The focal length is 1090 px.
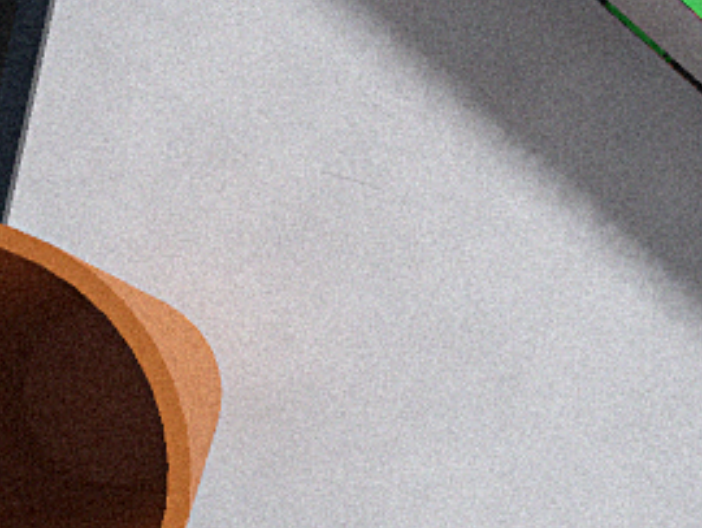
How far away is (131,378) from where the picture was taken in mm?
255

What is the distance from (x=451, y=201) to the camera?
25.9 centimetres

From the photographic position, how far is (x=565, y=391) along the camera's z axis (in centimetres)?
25.8

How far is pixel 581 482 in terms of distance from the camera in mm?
257

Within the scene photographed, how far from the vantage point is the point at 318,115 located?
0.26 meters

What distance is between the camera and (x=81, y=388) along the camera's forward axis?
255 millimetres
